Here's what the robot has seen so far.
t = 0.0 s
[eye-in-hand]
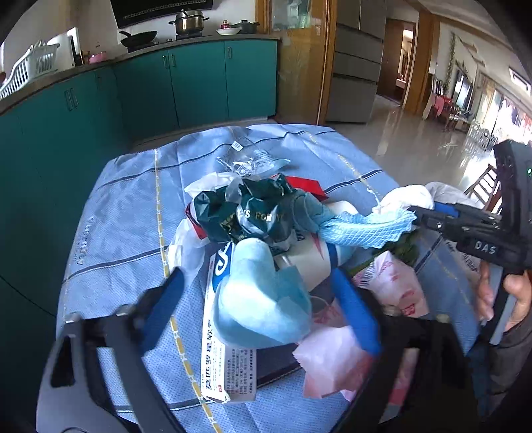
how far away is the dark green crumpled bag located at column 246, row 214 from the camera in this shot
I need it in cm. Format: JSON {"answer_cm": 13.0}
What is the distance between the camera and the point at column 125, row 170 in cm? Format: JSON {"answer_cm": 31.2}
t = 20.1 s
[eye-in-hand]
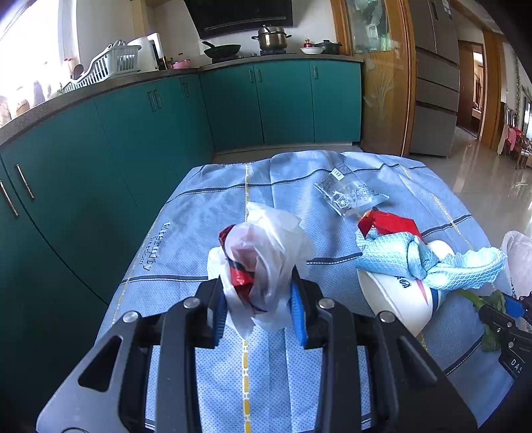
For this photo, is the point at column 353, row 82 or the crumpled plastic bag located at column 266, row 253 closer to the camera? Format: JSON {"answer": "crumpled plastic bag located at column 266, row 253"}
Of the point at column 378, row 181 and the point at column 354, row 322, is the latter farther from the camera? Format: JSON {"answer": false}
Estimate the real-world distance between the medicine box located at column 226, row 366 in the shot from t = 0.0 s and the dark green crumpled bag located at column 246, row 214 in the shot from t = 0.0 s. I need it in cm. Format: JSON {"answer_cm": 10.2}
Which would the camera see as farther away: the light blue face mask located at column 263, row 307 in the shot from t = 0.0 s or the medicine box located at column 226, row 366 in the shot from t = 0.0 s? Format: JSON {"answer": "medicine box"}
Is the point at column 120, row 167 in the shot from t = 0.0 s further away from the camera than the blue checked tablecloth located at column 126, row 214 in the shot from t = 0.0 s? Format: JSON {"answer": true}
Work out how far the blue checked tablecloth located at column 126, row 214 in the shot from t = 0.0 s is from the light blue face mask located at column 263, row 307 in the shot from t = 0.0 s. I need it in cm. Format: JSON {"answer_cm": 26.0}
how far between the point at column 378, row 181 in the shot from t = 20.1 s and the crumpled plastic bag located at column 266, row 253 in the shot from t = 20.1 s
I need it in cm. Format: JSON {"answer_cm": 30.5}
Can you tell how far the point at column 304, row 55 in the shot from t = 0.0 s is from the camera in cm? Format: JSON {"answer_cm": 103.2}
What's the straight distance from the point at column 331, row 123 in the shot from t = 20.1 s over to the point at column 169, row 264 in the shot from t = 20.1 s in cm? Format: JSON {"answer_cm": 168.3}
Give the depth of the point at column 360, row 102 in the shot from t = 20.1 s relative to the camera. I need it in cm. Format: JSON {"answer_cm": 136.0}
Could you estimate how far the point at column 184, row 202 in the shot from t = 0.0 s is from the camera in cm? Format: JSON {"answer_cm": 26.9}
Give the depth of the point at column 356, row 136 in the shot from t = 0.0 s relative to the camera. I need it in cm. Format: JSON {"answer_cm": 163.2}
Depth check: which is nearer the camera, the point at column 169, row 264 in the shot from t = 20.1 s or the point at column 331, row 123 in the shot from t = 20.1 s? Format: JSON {"answer": "point at column 169, row 264 in the shot from t = 20.1 s"}
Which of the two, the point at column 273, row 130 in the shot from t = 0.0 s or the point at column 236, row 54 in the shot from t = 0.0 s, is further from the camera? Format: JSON {"answer": "point at column 236, row 54 in the shot from t = 0.0 s"}
